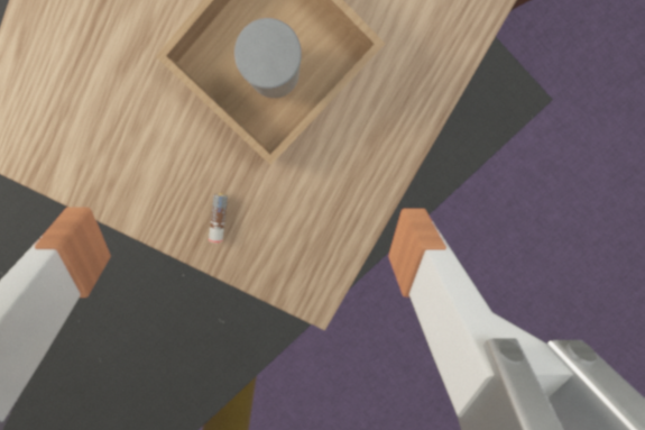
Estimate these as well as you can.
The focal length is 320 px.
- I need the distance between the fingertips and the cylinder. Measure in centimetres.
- 16.5 cm
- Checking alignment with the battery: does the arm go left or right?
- left
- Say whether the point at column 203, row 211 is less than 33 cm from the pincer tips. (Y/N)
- Y
